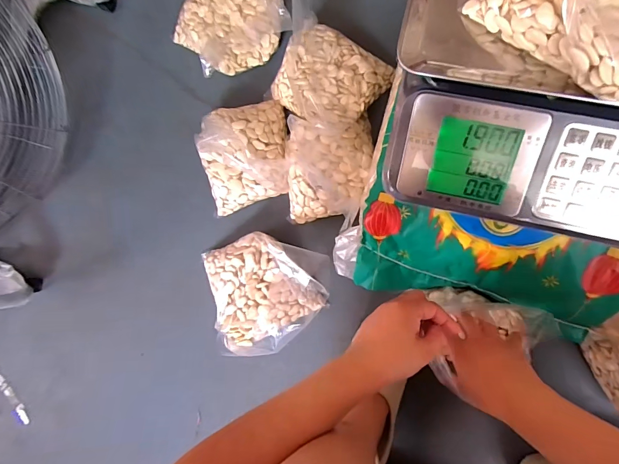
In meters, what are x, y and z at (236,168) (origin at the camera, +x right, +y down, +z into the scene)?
(-0.116, -0.104, 0.610)

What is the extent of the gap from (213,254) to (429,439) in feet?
1.576

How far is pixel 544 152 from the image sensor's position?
360mm

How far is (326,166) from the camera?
0.577 metres

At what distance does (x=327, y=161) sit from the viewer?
57.7 cm

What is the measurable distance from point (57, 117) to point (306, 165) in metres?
0.463

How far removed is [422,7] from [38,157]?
66.1 cm

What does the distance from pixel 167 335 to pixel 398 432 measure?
0.532 meters

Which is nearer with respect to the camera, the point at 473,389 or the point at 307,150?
the point at 473,389

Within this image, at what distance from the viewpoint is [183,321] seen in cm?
84.6

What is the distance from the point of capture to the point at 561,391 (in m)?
0.557

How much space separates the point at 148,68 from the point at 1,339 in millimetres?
605

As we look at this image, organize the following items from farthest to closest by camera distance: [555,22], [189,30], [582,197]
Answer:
[189,30]
[582,197]
[555,22]

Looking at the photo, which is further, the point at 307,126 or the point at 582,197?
the point at 307,126

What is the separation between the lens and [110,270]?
760 millimetres

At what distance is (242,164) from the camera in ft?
1.989

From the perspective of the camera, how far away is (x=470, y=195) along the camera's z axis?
40.2cm

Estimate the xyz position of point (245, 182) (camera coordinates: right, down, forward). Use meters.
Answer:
(-0.102, -0.082, 0.616)

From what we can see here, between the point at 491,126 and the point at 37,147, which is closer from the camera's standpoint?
the point at 491,126

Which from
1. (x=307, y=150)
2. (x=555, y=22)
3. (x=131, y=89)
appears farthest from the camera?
(x=131, y=89)

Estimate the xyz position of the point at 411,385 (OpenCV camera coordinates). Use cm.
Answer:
(17.7, 26.3, 61.2)

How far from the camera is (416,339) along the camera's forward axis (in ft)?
1.193

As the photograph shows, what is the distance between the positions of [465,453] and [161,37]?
3.061 feet
